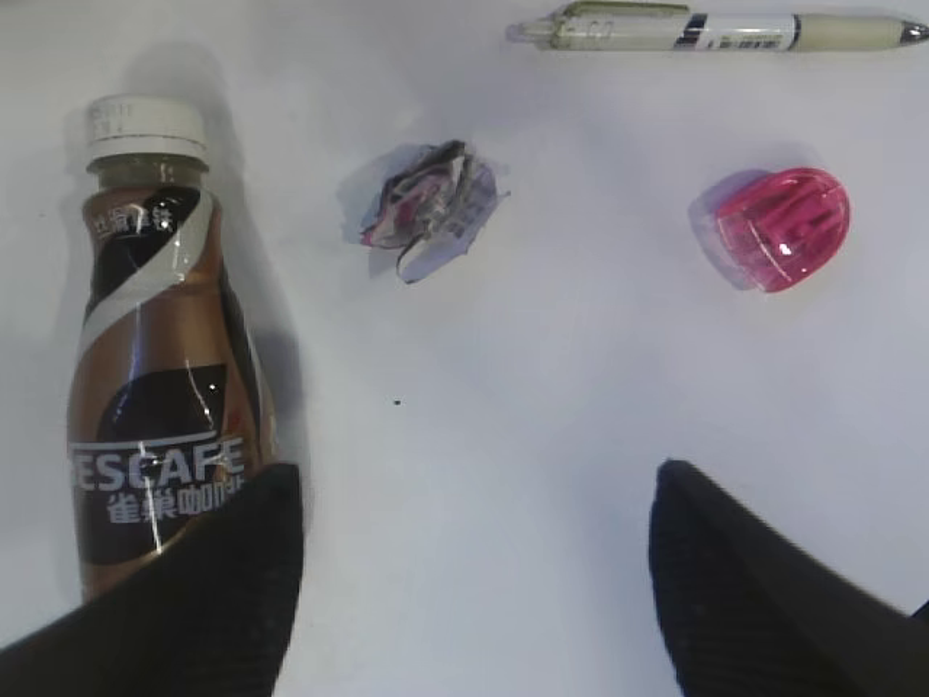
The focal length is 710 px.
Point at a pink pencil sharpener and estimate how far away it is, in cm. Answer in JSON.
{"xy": [786, 224], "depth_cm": 24.7}
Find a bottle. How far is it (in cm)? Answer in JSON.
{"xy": [169, 407], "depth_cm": 19.3}
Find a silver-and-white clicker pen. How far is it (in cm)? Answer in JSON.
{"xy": [585, 25], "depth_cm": 24.1}
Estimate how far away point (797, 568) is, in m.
0.085
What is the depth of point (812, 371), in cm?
26.9
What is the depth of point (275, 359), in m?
0.249
